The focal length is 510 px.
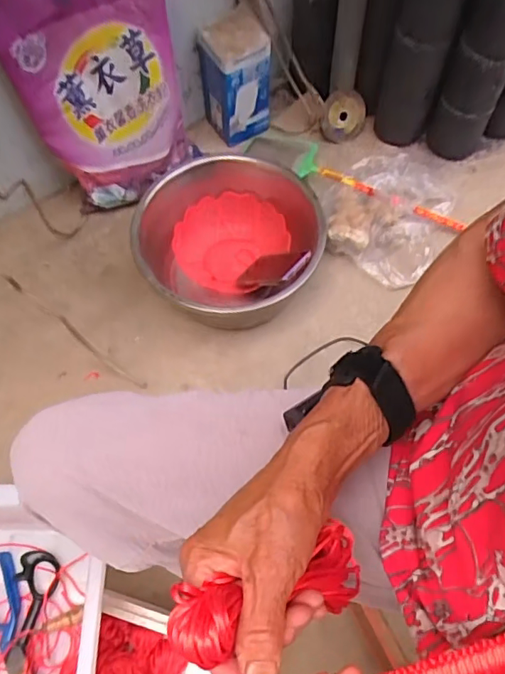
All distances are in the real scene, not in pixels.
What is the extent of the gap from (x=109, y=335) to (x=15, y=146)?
373 mm

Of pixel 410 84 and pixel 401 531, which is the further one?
pixel 410 84

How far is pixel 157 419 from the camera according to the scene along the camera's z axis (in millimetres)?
378

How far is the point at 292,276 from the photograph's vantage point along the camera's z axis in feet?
2.758

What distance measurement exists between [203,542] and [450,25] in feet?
3.146

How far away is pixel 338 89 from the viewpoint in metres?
1.118

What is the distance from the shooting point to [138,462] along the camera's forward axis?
1.168 feet

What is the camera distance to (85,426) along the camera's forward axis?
367mm

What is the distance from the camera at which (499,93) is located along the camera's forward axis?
0.980 metres

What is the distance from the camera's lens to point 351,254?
100.5 cm

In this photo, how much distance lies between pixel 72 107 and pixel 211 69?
0.276m

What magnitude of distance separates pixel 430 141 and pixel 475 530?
0.969 metres

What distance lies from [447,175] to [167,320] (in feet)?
2.050

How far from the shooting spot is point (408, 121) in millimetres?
1124

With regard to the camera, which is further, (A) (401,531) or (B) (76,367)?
(B) (76,367)

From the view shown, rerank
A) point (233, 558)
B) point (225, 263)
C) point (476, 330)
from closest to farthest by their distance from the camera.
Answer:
1. point (233, 558)
2. point (476, 330)
3. point (225, 263)

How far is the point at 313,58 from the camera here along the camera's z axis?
111.4cm

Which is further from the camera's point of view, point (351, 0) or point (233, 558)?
point (351, 0)

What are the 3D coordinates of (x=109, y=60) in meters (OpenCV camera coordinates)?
(-0.228, -0.421, 0.941)

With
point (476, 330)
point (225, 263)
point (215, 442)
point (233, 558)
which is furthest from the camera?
point (225, 263)

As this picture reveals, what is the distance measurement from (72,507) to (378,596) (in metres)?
0.260

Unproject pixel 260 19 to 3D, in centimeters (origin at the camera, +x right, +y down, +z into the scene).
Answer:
(1.6, -52.9, 103.4)

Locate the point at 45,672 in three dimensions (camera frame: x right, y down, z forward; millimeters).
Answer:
(-240, 389, 521)
